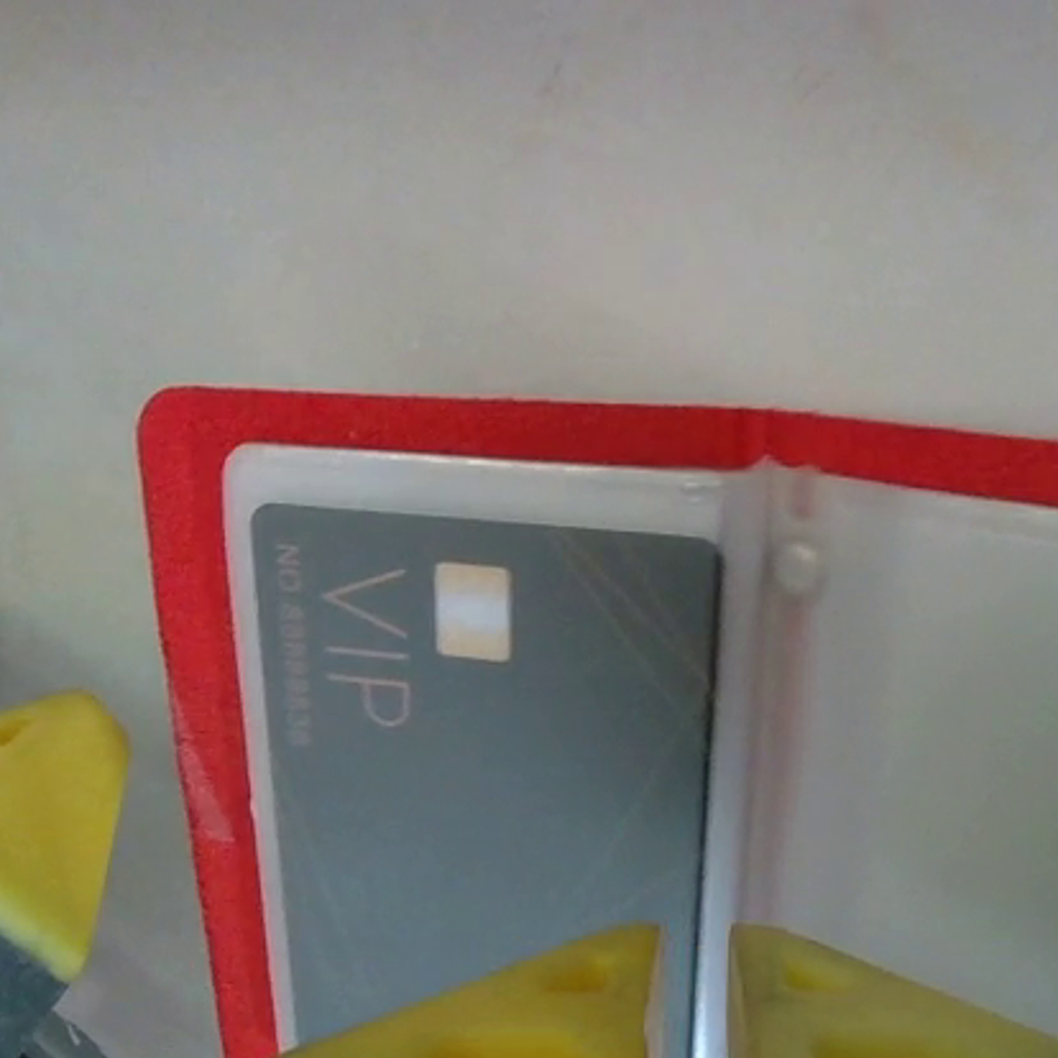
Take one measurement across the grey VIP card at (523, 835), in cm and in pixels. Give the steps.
Physical size: about 5.3 cm
Opposite edges: (274, 819), (700, 848)
Size in the image = sqrt((700 - 274)^2 + (848 - 819)^2) = 427 px
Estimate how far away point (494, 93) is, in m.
0.125
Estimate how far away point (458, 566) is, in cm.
10.9
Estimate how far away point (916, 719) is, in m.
0.113
